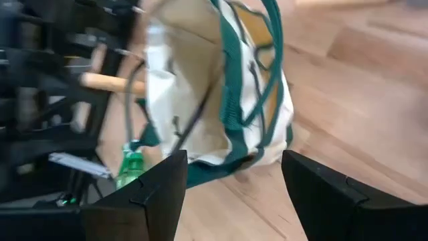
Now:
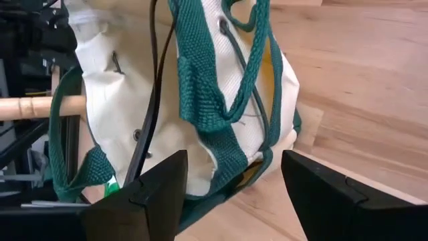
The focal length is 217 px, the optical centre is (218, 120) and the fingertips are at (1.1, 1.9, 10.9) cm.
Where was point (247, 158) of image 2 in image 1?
[247, 150]
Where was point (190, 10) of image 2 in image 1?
[235, 55]
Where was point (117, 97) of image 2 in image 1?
[168, 90]
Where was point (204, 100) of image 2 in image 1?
[232, 111]
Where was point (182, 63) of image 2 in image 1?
[225, 89]
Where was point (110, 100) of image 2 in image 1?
[163, 91]
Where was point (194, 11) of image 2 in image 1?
[237, 56]
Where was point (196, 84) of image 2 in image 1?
[228, 100]
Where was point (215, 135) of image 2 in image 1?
[233, 132]
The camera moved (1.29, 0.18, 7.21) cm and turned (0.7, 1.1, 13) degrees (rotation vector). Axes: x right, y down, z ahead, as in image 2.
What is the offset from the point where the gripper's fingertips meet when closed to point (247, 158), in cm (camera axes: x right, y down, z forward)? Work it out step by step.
In image 1: (247, 150)
Lens distortion: small
Corrected for the turn = (247, 150) rotated by (-0.7, -1.1, -13) degrees = (249, 146)
Disparity in y = 146 − 158 = -12 px
Pixels from centre = 146 − 120 = 26 px
Depth = (focal length × move down − pixels from centre × move ahead) / disparity = (217 × 0.18 − 26 × 7.21) / (-12) = (39.06 − 187.46) / (-12) = -148.4 / (-12) = 12.4 cm
Right of the camera = (x − centre x) × depth / focal length = (247 − 218) × 12.4 / 217 = 1.7 cm
Down from the camera = (y − centre y) × depth / focal length = (158 − 120) × 12.4 / 217 = 2.2 cm
Offset = (right, down, depth) − fingertips = (1.7, 2.2, 12.4) − (1.1, 1.9, 10.9) = (0.6, 0.3, 1.5) cm
If I closed now, would that point be between the fingertips? maybe
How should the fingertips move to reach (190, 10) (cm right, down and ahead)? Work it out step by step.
In image 1: (235, 55)
Lens distortion: small
Corrected for the turn = (235, 55) rotated by (-0.7, -1.1, -13) degrees = (216, 56)
Disparity in y = 56 − 10 = 46 px
Pixels from centre = 56 − 120 = -64 px
Depth = (focal length × move down − pixels from centre × move ahead) / disparity = (217 × 0.18 − (-64) × 7.21) / 46 = (39.06 − (-461.44)) / 46 = 500.5 / 46 = 10.9 cm
Right of the camera = (x − centre x) × depth / focal length = (190 − 218) × 10.9 / 217 = -1.4 cm
Down from the camera = (y − centre y) × depth / focal length = (10 − 120) × 10.9 / 217 = -5.5 cm
Offset = (right, down, depth) − fingertips = (-1.4, -5.5, 10.9) − (1.1, 1.9, 10.9) = (-2.5, -7.4, 0.0) cm
If I closed now, would that point be between the fingertips? no
